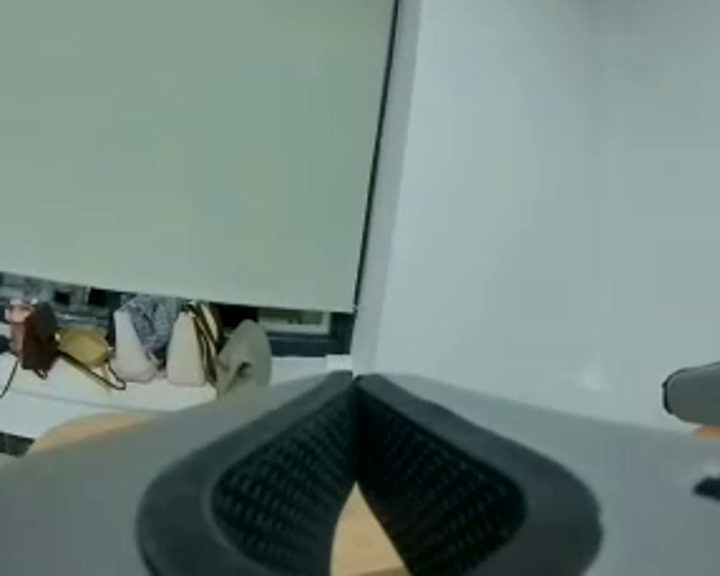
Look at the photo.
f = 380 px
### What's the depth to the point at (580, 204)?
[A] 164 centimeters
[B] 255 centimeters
A

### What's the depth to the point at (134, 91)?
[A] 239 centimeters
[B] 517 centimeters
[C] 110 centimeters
C

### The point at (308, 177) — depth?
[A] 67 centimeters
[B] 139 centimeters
B

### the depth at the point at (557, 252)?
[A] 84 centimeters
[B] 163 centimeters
B

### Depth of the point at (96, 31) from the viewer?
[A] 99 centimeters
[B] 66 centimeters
A

